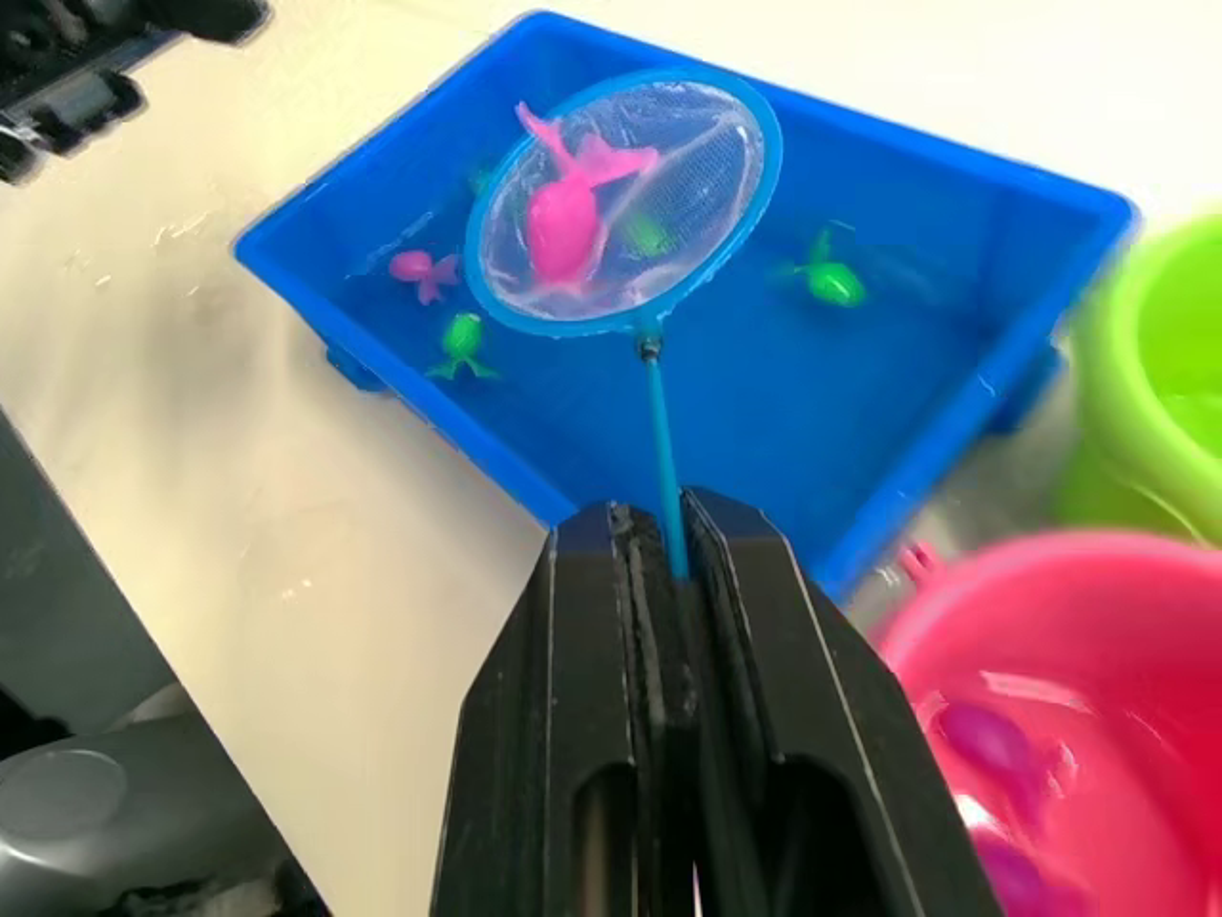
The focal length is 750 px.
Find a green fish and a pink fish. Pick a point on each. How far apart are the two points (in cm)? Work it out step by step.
Green fish: pixel (464, 333), depth ~ 33.2 cm
Pink fish: pixel (413, 266), depth ~ 36.3 cm
Difference in the image plane ~ 4.9 cm
Depth difference = 36.3 - 33.2 = 3.1 cm
Total distance = sqrt(difference in the image plane**2 + depth difference**2) = sqrt(4.9**2 + 3.1**2) = 5.8 cm
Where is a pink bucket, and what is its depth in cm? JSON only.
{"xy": [1075, 640], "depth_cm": 19.0}
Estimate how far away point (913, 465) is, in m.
0.196
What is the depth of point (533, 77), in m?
0.371
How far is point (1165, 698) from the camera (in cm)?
18.6
